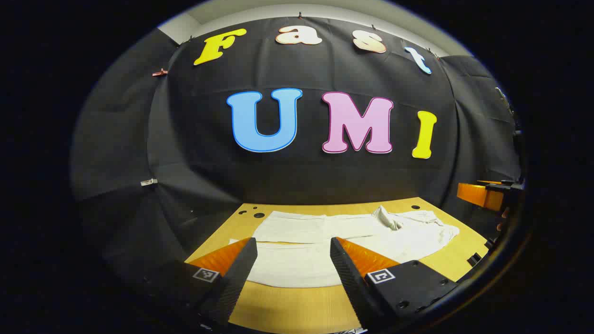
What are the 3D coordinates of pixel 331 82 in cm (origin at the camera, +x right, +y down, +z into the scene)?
(14.7, -41.5, 55.0)

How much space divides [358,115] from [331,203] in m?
0.499

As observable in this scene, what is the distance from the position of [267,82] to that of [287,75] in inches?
3.82

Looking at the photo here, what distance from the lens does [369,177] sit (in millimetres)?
686

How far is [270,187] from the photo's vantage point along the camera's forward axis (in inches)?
28.72

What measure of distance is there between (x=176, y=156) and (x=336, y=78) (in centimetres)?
89.5

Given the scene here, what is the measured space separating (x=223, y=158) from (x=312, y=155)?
1.387ft

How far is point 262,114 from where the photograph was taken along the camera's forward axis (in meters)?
0.607

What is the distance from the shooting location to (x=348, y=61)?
1.649 ft

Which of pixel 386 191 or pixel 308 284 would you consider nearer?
pixel 308 284

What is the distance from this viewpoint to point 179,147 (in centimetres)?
63.7

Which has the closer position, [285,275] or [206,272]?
[206,272]

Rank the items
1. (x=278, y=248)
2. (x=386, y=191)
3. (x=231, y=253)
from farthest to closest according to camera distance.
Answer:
(x=386, y=191) > (x=278, y=248) > (x=231, y=253)

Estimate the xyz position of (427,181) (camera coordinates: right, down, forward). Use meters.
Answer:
(0.799, 0.093, 0.677)

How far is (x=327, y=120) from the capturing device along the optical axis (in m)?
0.608

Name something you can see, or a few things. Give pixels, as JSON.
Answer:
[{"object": "wooden table", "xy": [296, 307]}]

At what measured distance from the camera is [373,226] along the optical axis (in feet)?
1.728

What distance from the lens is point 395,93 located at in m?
0.542
